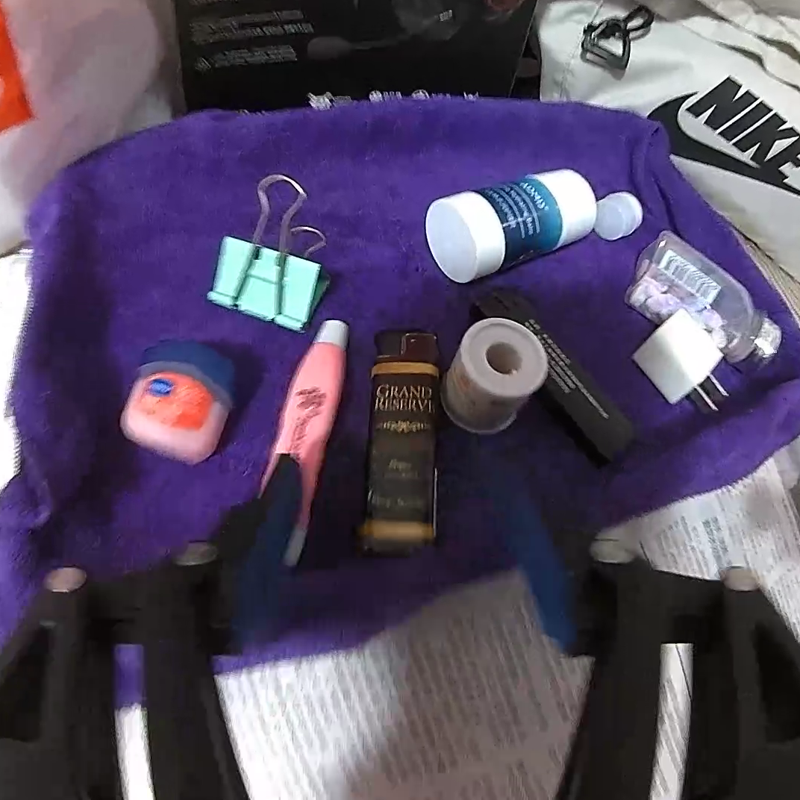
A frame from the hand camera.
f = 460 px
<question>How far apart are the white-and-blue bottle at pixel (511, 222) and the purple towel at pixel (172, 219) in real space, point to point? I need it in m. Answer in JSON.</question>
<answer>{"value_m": 0.150}</answer>
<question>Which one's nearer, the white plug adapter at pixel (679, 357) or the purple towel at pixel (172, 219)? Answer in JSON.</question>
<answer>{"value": "white plug adapter"}</answer>
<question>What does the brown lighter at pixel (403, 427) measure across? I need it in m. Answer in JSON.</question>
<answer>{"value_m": 0.021}</answer>
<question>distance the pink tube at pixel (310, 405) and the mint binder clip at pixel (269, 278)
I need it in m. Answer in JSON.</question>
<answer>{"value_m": 0.053}</answer>
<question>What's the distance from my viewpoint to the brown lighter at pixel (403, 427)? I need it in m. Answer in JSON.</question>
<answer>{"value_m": 0.145}</answer>
